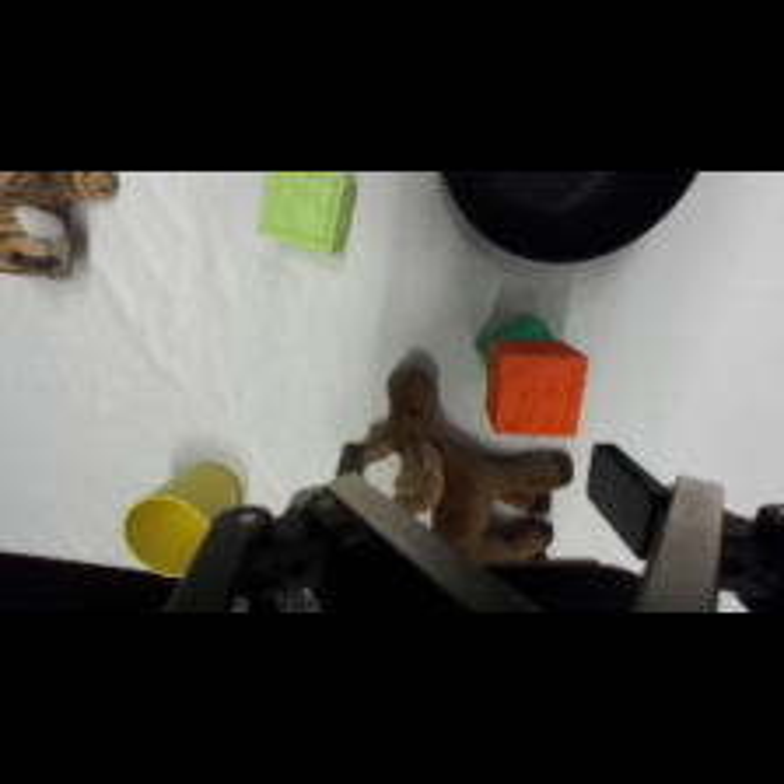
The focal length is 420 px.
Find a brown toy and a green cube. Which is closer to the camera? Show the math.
Brown toy: at (446, 481), depth ≈ 35.7 cm
Green cube: at (313, 211), depth ≈ 30.1 cm
Comparison: 30.1 < 35.7
Answer: green cube
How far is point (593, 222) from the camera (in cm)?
31.6
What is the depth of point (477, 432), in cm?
39.7
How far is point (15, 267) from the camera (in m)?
0.324
